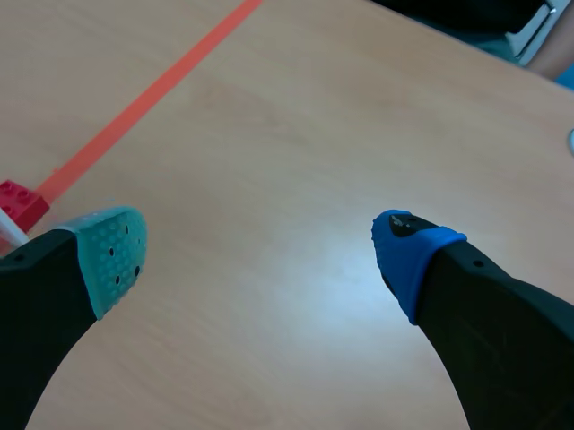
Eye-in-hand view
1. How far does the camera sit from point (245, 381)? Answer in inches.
It's 9.8 in away.
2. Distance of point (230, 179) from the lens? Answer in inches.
About 12.8 in from the camera.
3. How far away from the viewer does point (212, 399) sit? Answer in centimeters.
24.1 cm, roughly.
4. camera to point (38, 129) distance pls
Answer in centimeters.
31.9 cm from the camera.
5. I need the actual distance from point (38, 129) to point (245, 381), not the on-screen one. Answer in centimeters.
Approximately 29.0 cm.
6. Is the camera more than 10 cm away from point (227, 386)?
yep
